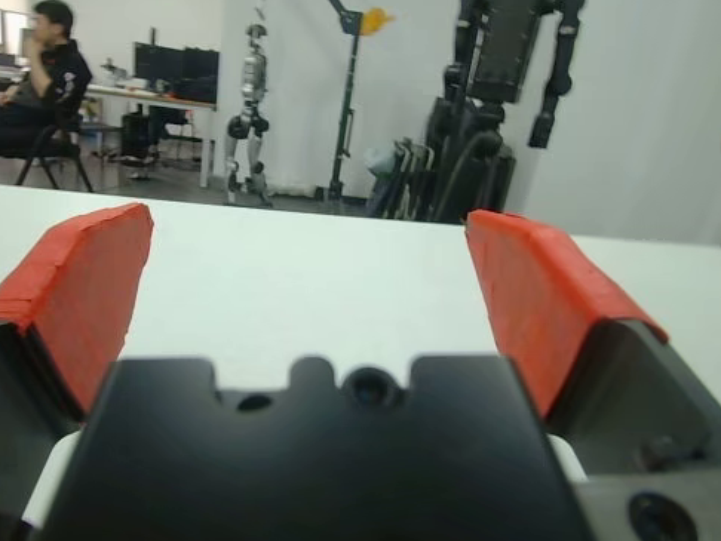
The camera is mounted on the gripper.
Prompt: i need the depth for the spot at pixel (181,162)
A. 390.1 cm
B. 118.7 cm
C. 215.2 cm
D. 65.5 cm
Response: A

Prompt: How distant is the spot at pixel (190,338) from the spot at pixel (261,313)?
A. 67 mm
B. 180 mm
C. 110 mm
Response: A

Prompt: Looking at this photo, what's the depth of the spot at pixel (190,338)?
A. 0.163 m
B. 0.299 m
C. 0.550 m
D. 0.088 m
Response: B

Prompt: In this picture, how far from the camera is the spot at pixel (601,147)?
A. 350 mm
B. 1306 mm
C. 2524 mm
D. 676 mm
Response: C

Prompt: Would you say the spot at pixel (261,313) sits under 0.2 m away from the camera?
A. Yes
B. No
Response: B

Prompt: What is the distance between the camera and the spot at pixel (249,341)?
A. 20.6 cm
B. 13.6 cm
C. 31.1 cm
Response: C

